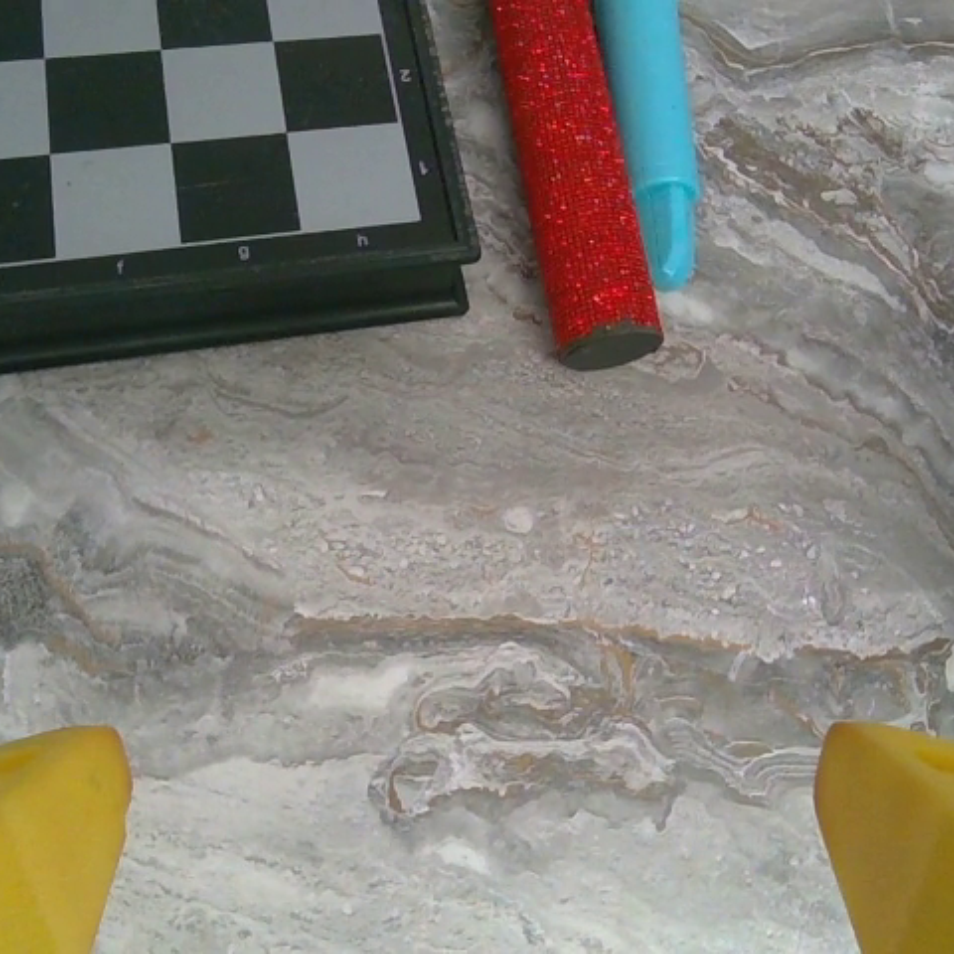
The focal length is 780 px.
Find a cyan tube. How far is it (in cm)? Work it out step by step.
Pixel: (640, 40)
Edge pixels: (624, 146), (691, 138)
Apparent span = sqrt((691 - 624)^2 + (146 - 138)^2) = 67 px
Real span ≈ 2.7 cm
Distance from the camera = focal length * real span / apparent span = 780 * 2.7 / 67 = 31.4 cm
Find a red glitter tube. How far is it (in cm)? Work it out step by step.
Pixel: (593, 259)
Edge pixels: (526, 188), (625, 169)
Apparent span = sqrt((625 - 526)^2 + (188 - 169)^2) = 101 px
Real span ≈ 3.8 cm
Distance from the camera = focal length * real span / apparent span = 780 * 3.8 / 101 = 29.3 cm
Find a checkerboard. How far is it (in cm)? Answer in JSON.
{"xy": [14, 148], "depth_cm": 26.2}
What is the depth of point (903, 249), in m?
0.34
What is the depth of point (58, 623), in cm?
26.3
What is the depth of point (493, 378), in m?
0.30
